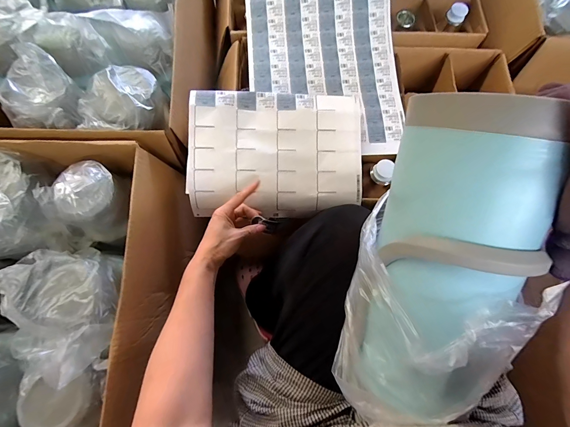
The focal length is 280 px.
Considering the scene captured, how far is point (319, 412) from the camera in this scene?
0.351 m

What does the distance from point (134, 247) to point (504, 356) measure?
1.530 feet

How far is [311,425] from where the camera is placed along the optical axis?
0.348 m

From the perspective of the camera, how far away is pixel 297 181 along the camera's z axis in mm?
513

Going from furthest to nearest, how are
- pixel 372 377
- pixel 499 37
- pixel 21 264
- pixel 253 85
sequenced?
pixel 499 37, pixel 253 85, pixel 21 264, pixel 372 377

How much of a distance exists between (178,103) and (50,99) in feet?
0.697

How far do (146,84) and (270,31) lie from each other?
0.925 feet

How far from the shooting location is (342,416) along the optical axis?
351 mm

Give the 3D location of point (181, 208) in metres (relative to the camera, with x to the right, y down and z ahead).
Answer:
(-0.194, -0.009, 0.532)

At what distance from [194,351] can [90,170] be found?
31.0cm

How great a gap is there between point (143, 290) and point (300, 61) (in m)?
0.523

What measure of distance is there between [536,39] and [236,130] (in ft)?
2.044

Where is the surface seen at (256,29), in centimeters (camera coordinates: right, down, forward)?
(-6.1, -38.9, 60.1)

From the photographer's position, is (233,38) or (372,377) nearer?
(372,377)

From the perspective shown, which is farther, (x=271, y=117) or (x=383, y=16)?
(x=383, y=16)

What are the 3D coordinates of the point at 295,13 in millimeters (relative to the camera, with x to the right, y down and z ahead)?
(21, -421, 597)

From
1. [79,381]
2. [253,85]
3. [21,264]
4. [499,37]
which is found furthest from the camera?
[499,37]

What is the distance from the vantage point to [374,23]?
60.0cm

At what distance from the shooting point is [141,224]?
0.445 metres

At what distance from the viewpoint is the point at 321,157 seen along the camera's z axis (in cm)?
51.8

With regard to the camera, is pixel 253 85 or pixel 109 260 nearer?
pixel 109 260

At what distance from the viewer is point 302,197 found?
0.512m

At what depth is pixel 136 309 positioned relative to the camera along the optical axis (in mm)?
418
